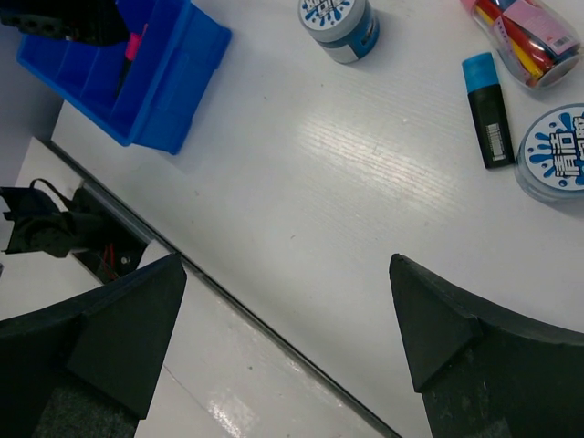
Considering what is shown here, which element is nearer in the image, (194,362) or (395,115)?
(395,115)

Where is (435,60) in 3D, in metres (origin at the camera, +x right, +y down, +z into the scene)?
(0.137, -0.157, 0.357)

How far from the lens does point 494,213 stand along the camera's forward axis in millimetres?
327

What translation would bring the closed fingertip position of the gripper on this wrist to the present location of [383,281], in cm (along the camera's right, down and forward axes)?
(9.3, 4.8, 22.2)

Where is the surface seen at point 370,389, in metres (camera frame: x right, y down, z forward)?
(0.073, 0.181, 0.372)

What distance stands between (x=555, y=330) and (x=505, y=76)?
1.068 feet

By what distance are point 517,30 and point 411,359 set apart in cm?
29.6

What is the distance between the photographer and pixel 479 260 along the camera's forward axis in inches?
13.01

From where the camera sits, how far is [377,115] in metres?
0.383

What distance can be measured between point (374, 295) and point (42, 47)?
668 millimetres

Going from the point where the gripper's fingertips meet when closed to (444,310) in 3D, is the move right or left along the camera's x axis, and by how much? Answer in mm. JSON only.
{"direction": "right", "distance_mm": 43}

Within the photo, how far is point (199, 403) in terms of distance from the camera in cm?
47.8

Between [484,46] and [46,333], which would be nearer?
[46,333]

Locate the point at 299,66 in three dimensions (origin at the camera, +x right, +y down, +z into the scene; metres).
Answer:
(0.000, -0.182, 0.432)

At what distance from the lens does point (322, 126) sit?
0.413m

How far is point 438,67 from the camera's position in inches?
14.01

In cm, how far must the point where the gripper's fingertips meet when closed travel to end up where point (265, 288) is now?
30.0

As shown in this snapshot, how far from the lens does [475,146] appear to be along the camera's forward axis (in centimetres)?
33.6

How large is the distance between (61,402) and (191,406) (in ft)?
1.566

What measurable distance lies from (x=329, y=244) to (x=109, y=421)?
0.322m

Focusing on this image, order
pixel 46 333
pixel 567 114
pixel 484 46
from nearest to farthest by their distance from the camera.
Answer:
pixel 46 333 < pixel 567 114 < pixel 484 46

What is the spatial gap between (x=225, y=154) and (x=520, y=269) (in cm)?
36.1

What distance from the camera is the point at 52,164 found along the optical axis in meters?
0.663

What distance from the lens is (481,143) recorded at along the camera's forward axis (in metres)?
0.327

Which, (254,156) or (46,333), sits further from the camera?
(254,156)

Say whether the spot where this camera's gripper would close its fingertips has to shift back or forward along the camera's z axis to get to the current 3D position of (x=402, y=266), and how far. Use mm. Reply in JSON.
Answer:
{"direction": "back", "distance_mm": 19}

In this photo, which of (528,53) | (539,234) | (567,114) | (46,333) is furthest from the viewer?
(539,234)
